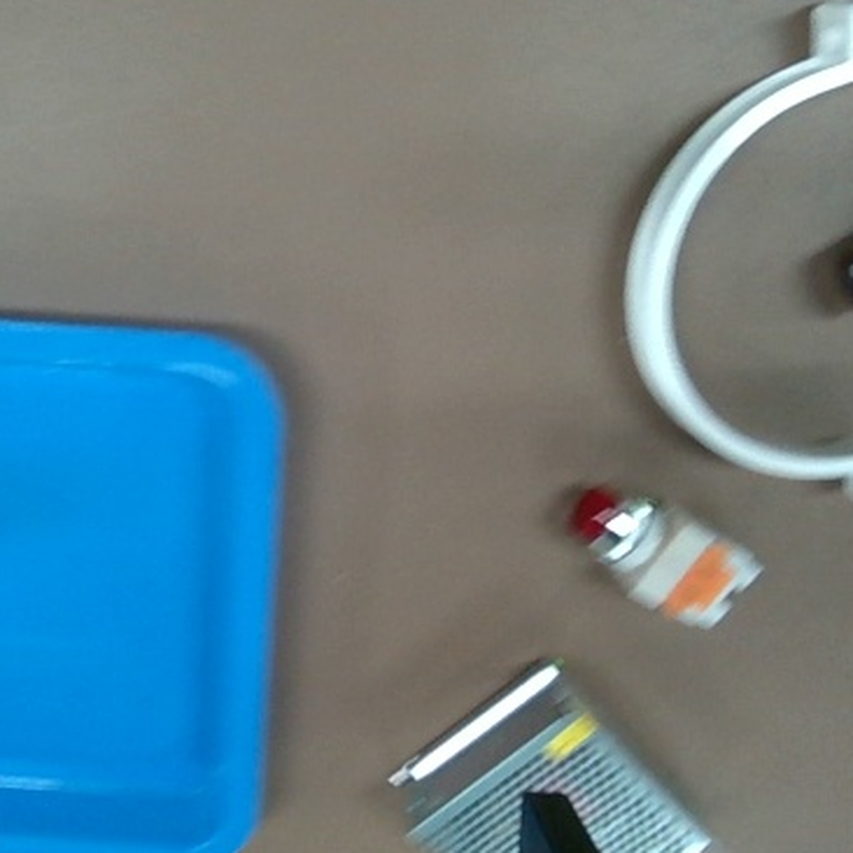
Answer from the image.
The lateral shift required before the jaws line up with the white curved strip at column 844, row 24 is 19.8 centimetres to the right.
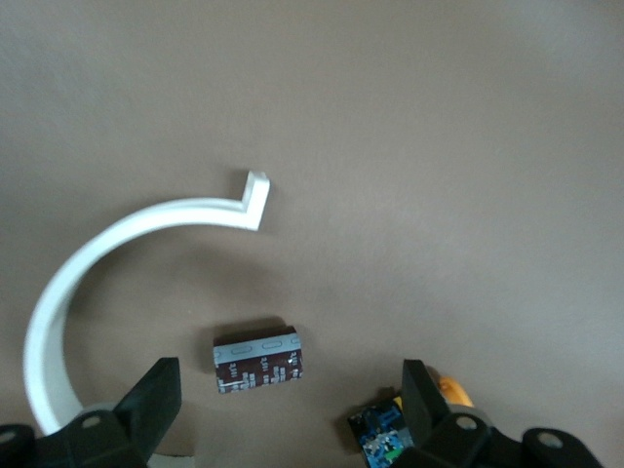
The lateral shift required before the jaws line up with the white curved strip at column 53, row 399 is 11.5 centimetres to the left.
